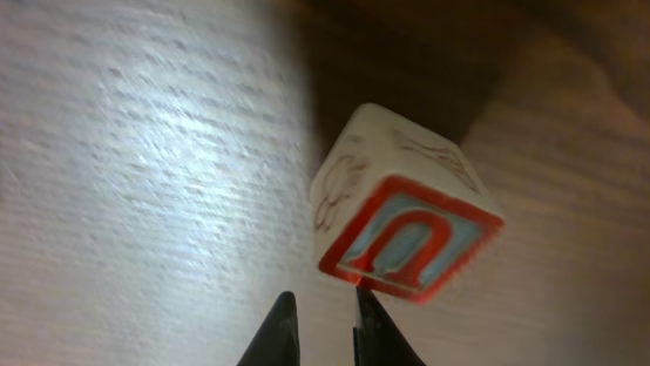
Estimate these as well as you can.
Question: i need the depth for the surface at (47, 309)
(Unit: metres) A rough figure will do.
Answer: Roughly 0.13 metres.

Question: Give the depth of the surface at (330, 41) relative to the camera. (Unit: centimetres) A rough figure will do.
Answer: 8 centimetres.

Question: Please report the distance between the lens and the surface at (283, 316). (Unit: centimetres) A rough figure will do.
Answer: The surface at (283, 316) sits about 8 centimetres away.

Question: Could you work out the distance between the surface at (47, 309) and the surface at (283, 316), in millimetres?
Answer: About 105 millimetres.

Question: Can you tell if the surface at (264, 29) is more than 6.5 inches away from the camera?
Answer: no

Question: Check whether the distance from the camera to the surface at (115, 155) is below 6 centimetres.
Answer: no

